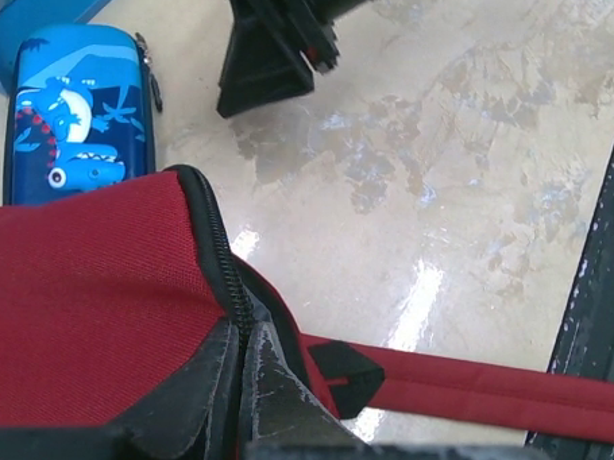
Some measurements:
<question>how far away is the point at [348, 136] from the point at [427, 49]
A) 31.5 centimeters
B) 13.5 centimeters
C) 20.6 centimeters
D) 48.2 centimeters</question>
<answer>B</answer>
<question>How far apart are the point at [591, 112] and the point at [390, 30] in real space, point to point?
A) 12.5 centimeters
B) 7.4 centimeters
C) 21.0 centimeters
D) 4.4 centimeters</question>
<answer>C</answer>
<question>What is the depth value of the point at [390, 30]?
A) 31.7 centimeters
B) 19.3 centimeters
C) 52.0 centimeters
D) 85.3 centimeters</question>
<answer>C</answer>
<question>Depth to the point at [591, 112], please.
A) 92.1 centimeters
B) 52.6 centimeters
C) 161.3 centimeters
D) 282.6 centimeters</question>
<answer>B</answer>
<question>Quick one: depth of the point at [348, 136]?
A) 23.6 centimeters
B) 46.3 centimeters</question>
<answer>B</answer>
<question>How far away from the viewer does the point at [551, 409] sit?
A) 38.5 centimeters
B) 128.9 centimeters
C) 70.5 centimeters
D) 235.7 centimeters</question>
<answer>A</answer>
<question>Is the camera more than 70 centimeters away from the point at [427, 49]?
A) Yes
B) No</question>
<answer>B</answer>
